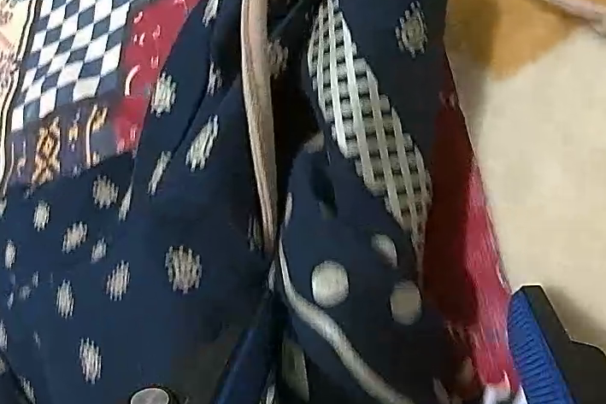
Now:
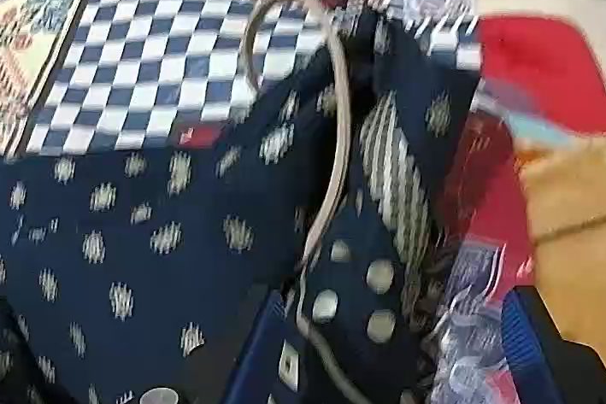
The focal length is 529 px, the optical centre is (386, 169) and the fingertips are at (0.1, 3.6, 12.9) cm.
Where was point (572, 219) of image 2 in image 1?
out of view
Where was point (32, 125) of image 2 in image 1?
[23, 74]
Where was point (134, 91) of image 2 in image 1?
[95, 7]
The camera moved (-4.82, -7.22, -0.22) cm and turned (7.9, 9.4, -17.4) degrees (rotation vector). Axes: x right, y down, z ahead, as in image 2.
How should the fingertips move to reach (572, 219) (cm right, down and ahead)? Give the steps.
Match in image 1: out of view, so can't triangulate
Depth by eye ≈ 18.8 cm
Right of the camera ≈ 6.9 cm
Down from the camera ≈ 1.8 cm
Offset = (right, down, depth) - fingertips = (6.9, 1.8, 18.8) - (0.1, 3.6, 12.9) = (6.8, -1.8, 5.9) cm
If I closed now, would that point be between the fingertips? no
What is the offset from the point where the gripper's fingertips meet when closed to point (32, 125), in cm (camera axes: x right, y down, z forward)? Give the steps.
Match in image 1: (23, 74)
Lens distortion: too large to triangulate
Depth by eye ≈ 23.9 cm
Right of the camera ≈ -19.2 cm
Down from the camera ≈ -2.4 cm
Offset = (right, down, depth) - fingertips = (-19.2, -2.4, 23.9) - (0.1, 3.6, 12.9) = (-19.3, -6.0, 11.0) cm
If I closed now, would that point be between the fingertips? no
